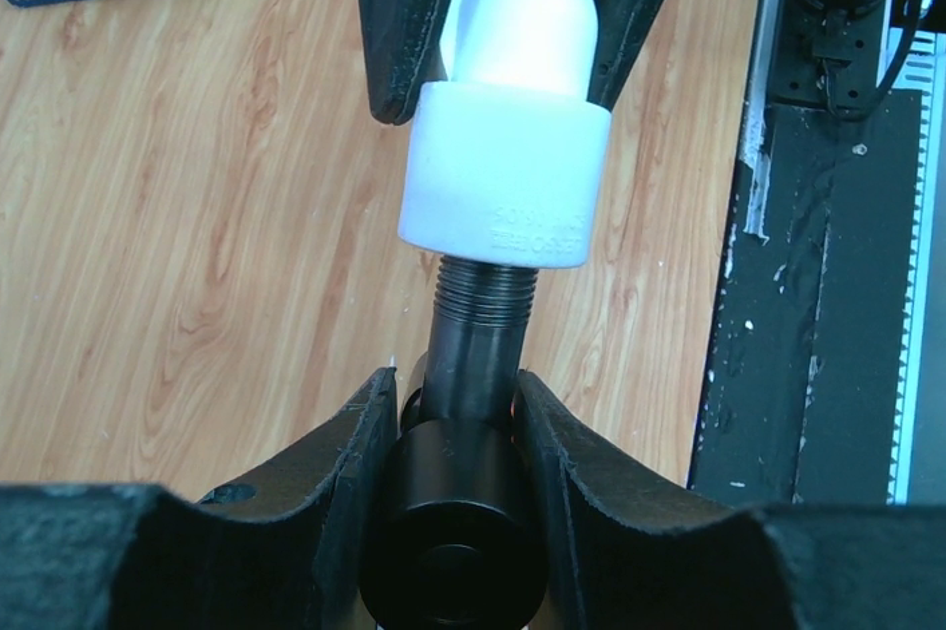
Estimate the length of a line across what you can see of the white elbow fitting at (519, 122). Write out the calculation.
Actual size ≈ 3.5 cm
Endpoints: (417, 109), (608, 134)
Size in pixels = √((608 − 417)² + (134 − 109)²) = 193 px
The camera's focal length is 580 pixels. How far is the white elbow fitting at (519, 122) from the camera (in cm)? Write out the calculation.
Distance from the camera = focal length × actual size / size in pixels = 580 × 3.5 / 193 = 10.5 cm
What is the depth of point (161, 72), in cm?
47.4
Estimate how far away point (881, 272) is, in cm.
38.7
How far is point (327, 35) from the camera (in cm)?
46.6
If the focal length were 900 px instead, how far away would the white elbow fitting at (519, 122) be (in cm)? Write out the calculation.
Distance from the camera = focal length × actual size / size in pixels = 900 × 3.5 / 193 = 16.3 cm
